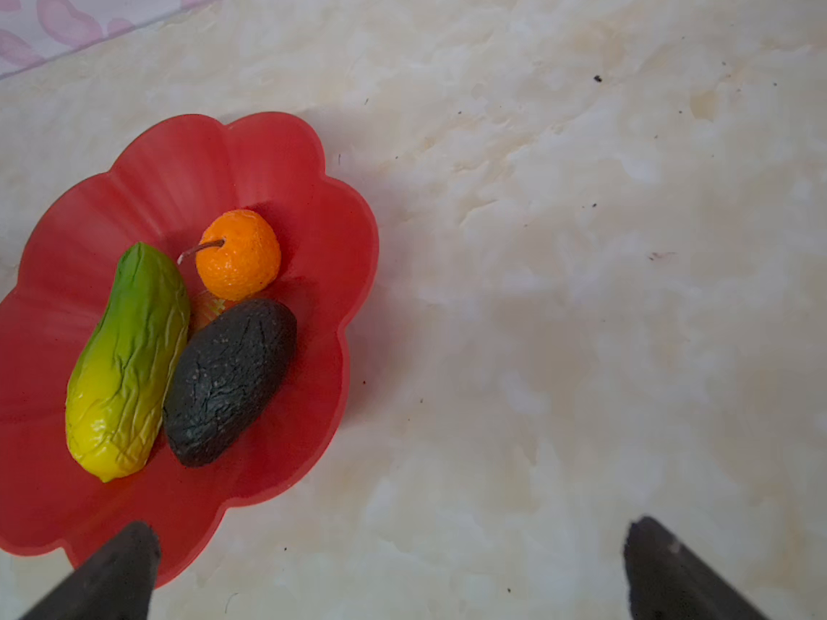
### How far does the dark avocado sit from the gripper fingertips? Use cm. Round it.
~17 centimeters

